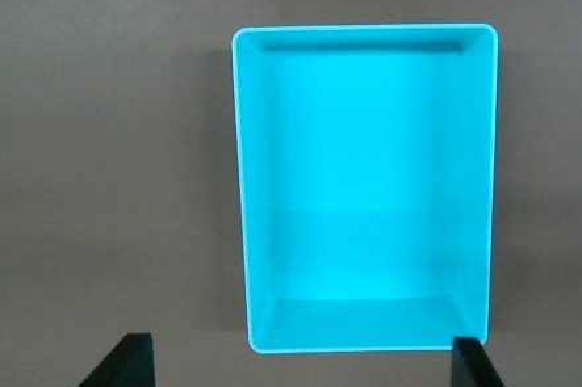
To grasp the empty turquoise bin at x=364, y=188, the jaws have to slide right.
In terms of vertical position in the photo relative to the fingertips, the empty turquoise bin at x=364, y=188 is further up.
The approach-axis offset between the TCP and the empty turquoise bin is 41.2 centimetres.
